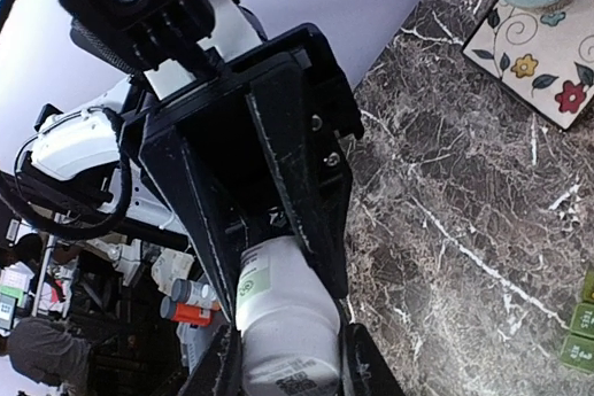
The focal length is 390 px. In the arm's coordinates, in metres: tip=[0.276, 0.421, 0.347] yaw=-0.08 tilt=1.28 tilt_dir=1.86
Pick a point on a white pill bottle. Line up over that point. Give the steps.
White pill bottle: at (288, 319)
Spot straight below the gripper: (290, 341)
Gap right in the picture ≈ 0.007 m
Gap up in the picture ≈ 0.005 m
Picture right, in the arm's axes = (cos(yaw), sin(yaw)) = (cos(-0.08), sin(-0.08)) = (0.997, -0.080)
Picture up, in the arm's axes = (-sin(yaw), cos(yaw)) = (0.080, 0.997)
Move = gap right × picture right + gap up × picture up = 0.007 × (0.997, -0.080) + 0.005 × (0.080, 0.997) = (0.007, 0.004) m
Goal = tip + move = (0.276, 0.421) + (0.007, 0.004) = (0.283, 0.425) m
Distance to move = √(0.007² + 0.004²) = 0.008 m
Already lined up (within 0.02 m)? 0.008 < 0.02, so yes
